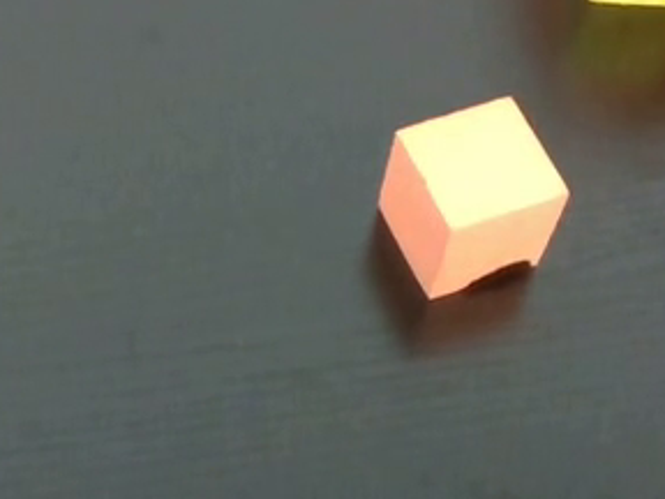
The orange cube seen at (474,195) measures 0.05 m across.
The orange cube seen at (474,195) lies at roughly 0.39 m from the camera.
